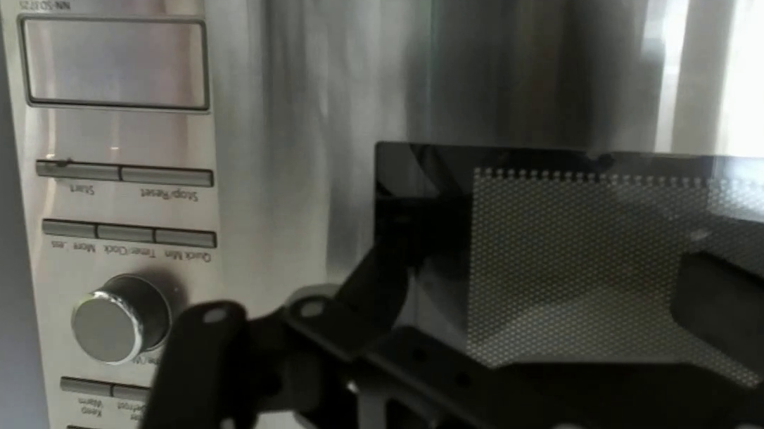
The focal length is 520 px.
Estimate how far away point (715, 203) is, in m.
0.153
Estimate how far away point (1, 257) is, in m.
0.233
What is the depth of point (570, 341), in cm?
16.6
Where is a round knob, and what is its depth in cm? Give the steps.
Position in the image: (106, 328)
Edge pixels: (100, 288), (141, 351)
Size in pixels = sqrt((141 - 100)^2 + (351 - 288)^2) = 75 px
Real size ≈ 2.6 cm
Depth = focal length * real size / size in pixels = 520 * 2.6 / 75 = 18.0 cm
